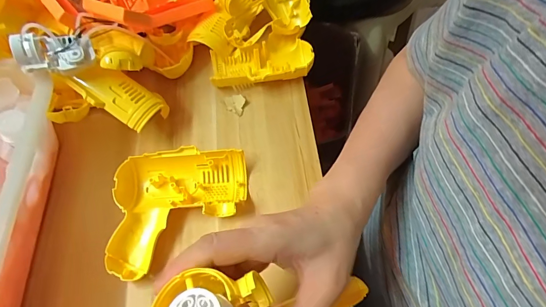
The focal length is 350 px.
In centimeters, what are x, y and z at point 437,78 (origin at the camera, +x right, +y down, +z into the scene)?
(12.9, -5.9, 27.3)

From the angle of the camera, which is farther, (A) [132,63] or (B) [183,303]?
(A) [132,63]

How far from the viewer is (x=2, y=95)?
368mm

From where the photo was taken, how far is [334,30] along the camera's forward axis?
941mm

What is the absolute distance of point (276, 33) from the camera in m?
0.46

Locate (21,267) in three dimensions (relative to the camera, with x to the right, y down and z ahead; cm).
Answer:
(-22.1, 10.0, 30.4)

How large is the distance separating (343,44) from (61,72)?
31.65 inches

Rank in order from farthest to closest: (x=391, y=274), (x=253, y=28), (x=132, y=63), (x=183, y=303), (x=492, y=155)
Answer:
(x=253, y=28) → (x=132, y=63) → (x=391, y=274) → (x=492, y=155) → (x=183, y=303)

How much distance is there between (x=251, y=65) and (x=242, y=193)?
0.18 m

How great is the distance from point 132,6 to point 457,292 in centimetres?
43.6

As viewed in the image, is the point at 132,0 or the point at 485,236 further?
the point at 132,0

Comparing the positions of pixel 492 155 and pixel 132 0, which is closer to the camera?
pixel 492 155

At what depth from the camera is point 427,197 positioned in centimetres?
26.0

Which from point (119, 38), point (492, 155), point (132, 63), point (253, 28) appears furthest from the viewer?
point (253, 28)

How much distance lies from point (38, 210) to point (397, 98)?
0.37m

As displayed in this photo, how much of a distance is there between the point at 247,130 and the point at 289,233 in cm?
20.2

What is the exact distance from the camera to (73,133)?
1.347 feet

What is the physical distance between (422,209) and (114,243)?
272mm

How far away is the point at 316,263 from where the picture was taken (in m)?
0.23

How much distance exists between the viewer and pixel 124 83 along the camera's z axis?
14.78 inches

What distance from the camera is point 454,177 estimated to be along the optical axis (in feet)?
0.77

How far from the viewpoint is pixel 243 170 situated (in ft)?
1.21

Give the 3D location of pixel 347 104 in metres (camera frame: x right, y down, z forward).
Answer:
(0.214, -0.143, 1.004)
